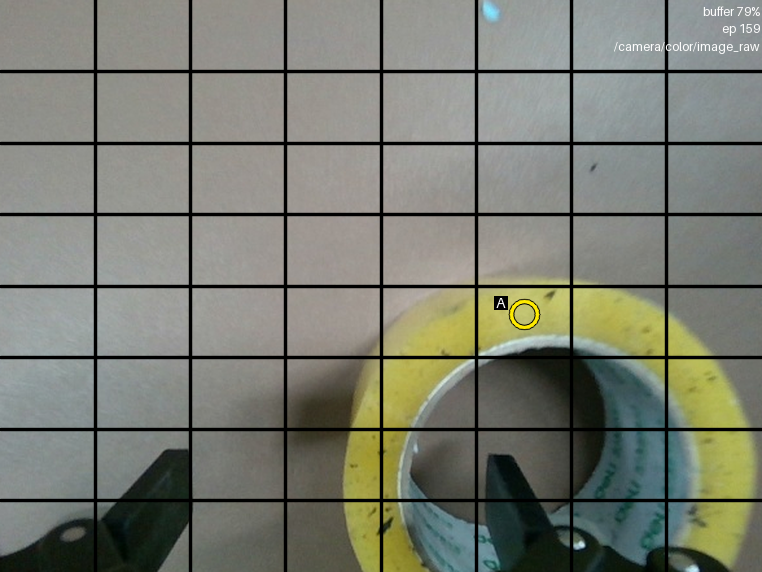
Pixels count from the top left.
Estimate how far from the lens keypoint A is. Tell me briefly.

0.131 meters or so.

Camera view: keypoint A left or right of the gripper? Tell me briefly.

Right, as far as I can tell.

